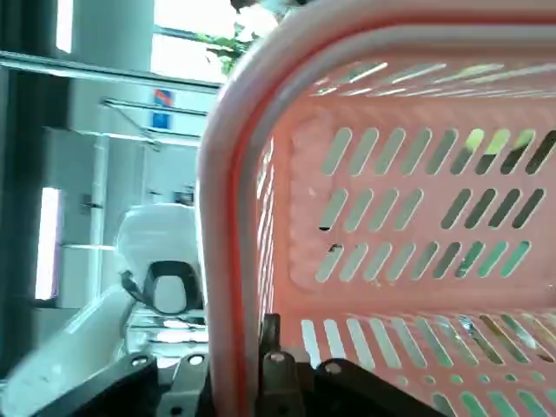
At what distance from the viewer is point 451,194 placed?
0.752 ft

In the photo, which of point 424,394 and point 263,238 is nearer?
point 263,238

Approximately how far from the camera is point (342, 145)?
0.720 feet

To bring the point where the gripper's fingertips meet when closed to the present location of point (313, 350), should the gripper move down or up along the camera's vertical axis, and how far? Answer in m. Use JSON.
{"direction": "down", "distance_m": 0.036}

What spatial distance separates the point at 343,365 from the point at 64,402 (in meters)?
0.078

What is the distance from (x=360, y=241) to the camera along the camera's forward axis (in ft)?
0.787

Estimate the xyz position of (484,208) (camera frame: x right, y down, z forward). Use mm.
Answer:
(143, -1, 233)

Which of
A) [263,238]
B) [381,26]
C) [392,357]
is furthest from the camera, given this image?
[392,357]

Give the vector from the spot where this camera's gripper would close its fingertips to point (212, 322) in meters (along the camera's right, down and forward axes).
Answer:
(-0.009, -0.025, -0.068)

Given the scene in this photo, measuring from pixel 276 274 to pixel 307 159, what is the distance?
0.086 metres

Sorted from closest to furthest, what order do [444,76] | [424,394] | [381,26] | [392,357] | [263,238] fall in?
[381,26] < [444,76] < [263,238] < [424,394] < [392,357]

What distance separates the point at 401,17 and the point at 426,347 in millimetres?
212

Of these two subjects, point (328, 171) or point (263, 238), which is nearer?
point (263, 238)

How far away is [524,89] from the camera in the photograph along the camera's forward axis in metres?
0.182

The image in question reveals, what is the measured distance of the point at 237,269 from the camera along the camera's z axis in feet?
0.275

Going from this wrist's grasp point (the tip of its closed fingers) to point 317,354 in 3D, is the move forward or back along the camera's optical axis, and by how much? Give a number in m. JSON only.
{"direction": "forward", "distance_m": 0.057}

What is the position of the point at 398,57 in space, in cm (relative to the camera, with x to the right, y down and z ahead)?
(2.7, -3.4, 7.5)

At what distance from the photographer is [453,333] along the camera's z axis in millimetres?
234

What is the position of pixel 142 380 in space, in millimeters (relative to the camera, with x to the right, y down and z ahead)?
(-40, 50, 97)

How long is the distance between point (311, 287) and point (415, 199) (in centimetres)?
9.7

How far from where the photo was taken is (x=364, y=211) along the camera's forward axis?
233mm

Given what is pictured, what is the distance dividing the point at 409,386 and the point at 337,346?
0.157ft

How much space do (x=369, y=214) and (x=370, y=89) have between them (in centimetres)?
8.2

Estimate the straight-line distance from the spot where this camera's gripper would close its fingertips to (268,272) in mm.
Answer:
41

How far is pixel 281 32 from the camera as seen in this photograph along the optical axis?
0.233ft

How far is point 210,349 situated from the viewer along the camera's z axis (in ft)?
0.304

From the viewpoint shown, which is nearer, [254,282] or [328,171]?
[254,282]
